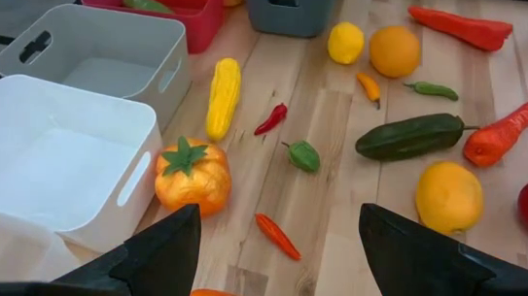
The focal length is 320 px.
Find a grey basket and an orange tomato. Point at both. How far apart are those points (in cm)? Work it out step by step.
Grey basket: at (108, 51), depth ≈ 45.6 cm
Orange tomato: at (201, 187), depth ≈ 28.4 cm
Gap in the image plane ≈ 24.8 cm
Depth gap = 45.6 − 28.4 = 17.2 cm
Total distance = √(gap in the image plane² + depth gap²) = √(24.8² + 17.2²) = 30.2 cm
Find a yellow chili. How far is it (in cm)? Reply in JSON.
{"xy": [371, 88], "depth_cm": 41.0}
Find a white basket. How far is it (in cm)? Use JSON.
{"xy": [56, 170], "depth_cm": 36.3}
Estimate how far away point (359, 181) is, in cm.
34.6
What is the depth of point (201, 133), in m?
0.391
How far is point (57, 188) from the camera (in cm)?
35.0
